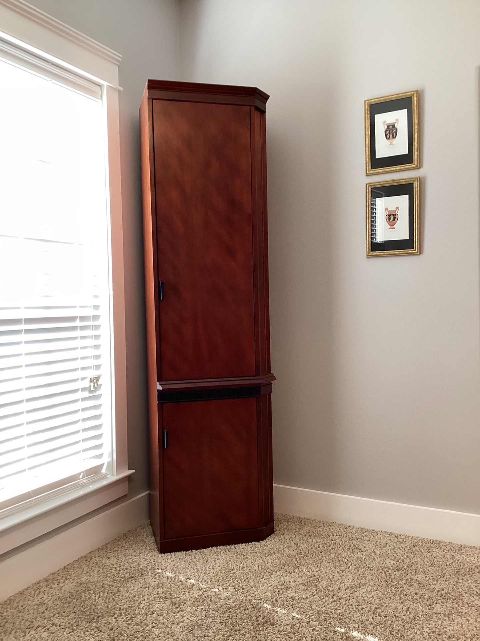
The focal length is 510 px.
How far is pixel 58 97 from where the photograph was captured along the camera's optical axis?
211 cm

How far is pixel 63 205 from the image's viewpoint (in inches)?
84.4

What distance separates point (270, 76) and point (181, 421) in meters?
1.79

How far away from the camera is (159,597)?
1.87 metres

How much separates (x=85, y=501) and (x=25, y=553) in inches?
12.7

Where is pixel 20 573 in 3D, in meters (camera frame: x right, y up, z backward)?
(-0.83, -0.96, -1.94)

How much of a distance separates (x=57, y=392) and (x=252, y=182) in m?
1.24

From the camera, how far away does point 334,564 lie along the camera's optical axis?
2.10 meters

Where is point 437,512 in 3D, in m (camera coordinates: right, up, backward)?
(0.90, -0.88, -2.32)

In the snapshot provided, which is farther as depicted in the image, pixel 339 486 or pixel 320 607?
pixel 339 486

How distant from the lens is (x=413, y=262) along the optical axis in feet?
7.71

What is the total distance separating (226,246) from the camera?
228 centimetres

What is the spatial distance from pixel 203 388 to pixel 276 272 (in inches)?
30.7

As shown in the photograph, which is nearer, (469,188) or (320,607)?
(320,607)

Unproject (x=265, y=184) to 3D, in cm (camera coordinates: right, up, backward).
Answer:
(12, 63, -236)

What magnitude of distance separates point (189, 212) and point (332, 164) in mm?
789

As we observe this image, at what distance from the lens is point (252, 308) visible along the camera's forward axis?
2.32 metres

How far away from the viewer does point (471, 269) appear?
2234 mm

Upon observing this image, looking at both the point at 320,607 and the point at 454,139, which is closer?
the point at 320,607

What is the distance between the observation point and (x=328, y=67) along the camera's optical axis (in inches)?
98.0

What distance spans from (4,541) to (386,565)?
1490 mm
